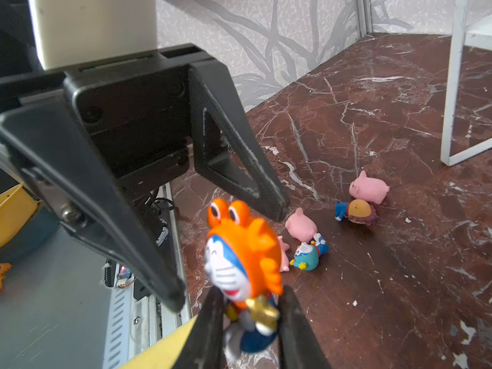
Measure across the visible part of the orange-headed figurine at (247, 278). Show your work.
Physical size ≈ 2.4 cm
Opposite edges: (210, 280), (281, 277)
Size in pixels = √((281 - 210)² + (280 - 277)²) = 71 px
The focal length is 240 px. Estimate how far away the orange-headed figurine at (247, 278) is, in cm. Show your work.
Distance = focal length × physical size / size in pixels = 240 × 2.4 / 71 = 8.1 cm
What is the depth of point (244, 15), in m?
0.637
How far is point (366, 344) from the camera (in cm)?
22.1
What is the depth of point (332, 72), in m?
0.631
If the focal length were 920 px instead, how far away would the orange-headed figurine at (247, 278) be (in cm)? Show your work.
Distance = focal length × physical size / size in pixels = 920 × 2.4 / 71 = 31.1 cm
